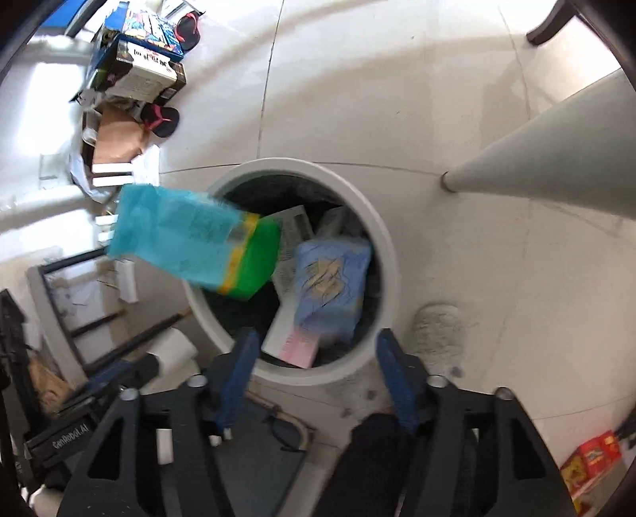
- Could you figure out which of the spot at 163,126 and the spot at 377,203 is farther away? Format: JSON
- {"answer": "spot at 163,126"}
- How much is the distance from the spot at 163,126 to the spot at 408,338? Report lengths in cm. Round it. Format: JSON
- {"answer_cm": 86}
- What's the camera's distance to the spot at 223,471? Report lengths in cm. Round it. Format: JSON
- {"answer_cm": 44}
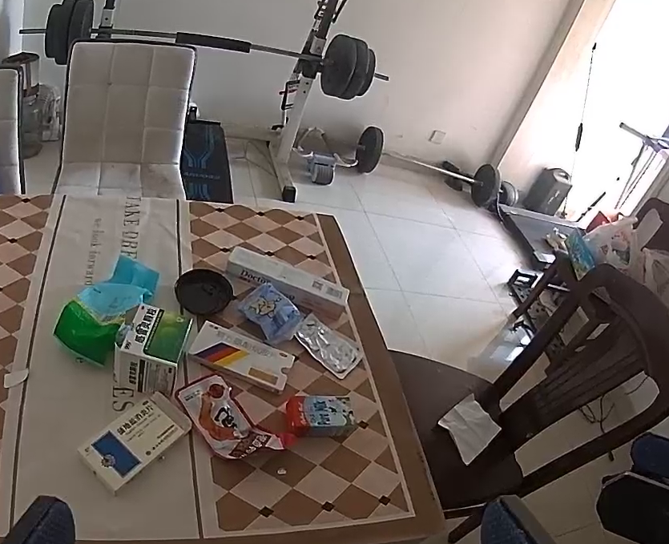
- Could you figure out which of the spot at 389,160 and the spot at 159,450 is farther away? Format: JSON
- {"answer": "spot at 389,160"}
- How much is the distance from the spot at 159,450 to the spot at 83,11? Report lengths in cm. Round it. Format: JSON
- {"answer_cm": 186}
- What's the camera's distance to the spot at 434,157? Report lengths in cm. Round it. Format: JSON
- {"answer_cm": 322}
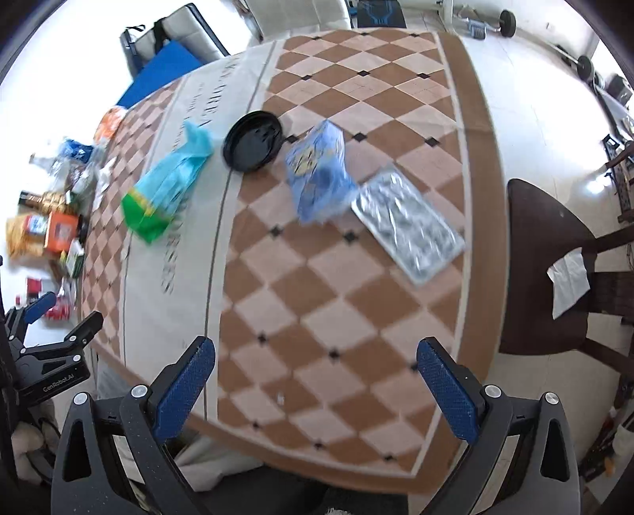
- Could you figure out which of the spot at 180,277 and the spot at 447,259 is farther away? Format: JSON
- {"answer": "spot at 180,277"}
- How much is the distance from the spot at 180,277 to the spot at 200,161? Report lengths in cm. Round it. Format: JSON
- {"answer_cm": 18}
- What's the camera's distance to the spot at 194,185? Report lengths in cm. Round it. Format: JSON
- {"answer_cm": 33}
